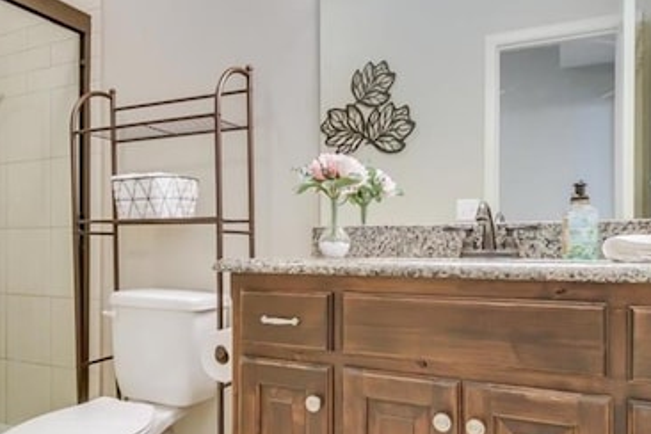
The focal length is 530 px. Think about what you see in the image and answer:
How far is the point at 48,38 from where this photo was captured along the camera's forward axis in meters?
2.23

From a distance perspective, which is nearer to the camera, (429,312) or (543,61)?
(429,312)

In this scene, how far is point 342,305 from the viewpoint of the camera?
1.14 metres

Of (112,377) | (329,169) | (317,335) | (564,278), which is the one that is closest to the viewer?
(564,278)

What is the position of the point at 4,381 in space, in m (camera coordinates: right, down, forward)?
(-1.42, 0.73, 2.24)

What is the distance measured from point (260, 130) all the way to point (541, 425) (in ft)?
4.37

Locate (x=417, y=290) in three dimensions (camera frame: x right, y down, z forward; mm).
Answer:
(182, 150, 1066)

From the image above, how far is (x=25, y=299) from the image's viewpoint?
2263mm

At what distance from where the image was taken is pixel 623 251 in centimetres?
116

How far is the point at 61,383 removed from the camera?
218 cm

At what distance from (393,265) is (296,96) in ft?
3.11

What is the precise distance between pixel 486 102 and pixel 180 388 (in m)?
1.31

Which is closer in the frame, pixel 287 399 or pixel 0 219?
pixel 287 399

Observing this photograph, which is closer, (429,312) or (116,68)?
(429,312)

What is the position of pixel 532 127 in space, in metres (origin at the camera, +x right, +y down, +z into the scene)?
(0.58, -0.25, 1.56)

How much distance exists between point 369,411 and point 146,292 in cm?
103

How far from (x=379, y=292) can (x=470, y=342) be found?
20 cm

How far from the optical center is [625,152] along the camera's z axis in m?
1.47

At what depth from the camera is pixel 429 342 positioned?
1045 mm

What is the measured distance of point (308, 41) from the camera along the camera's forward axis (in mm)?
1857

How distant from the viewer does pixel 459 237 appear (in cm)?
159

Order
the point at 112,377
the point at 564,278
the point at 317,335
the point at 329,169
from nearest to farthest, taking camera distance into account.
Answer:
the point at 564,278
the point at 317,335
the point at 329,169
the point at 112,377

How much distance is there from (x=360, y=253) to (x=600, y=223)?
67 cm
